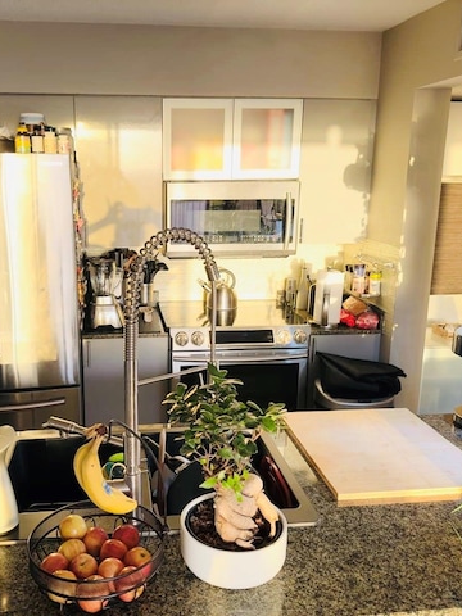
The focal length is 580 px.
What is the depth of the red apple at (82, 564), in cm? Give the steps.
Opposite edges: (69, 566), (98, 566)
Physical span ≈ 5.2 cm
Span in pixels = 98 − 69 = 29 px
Distance from the camera = focal length × physical span / span in pixels = 580 × 5.2 / 29 = 104.0 cm
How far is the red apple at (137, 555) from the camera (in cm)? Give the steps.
Opposite edges: (123, 559), (151, 559)
Physical span ≈ 5.2 cm
Span in pixels = 151 − 123 = 28 px
Distance from the camera = focal length × physical span / span in pixels = 580 × 5.2 / 28 = 107.7 cm
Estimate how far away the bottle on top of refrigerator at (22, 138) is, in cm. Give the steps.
Opposite edges: (21, 123), (23, 153)
Physical span ≈ 14.2 cm
Span in pixels = √((23 − 21)² + (153 − 123)²) = 30 px
Distance from the camera = focal length × physical span / span in pixels = 580 × 14.2 / 30 = 274.5 cm
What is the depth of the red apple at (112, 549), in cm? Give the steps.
Opposite edges: (100, 549), (128, 549)
Physical span ≈ 5.4 cm
Span in pixels = 128 − 100 = 28 px
Distance from the camera = focal length × physical span / span in pixels = 580 × 5.4 / 28 = 111.9 cm
